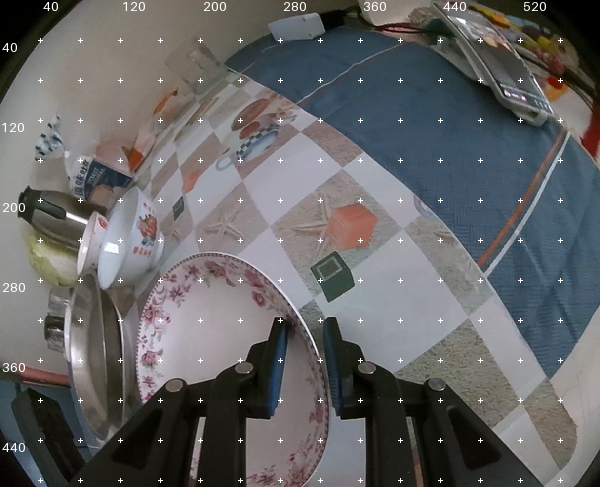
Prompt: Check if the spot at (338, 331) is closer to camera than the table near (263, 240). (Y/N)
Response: Y

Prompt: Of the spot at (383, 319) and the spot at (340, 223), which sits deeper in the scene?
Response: The spot at (340, 223)

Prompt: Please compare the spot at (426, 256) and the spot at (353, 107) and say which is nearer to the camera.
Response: The spot at (426, 256)

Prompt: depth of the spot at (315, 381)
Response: 105 mm

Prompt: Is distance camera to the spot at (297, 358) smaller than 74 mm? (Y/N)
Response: N

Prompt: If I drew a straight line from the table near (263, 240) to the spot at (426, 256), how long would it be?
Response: 109 mm

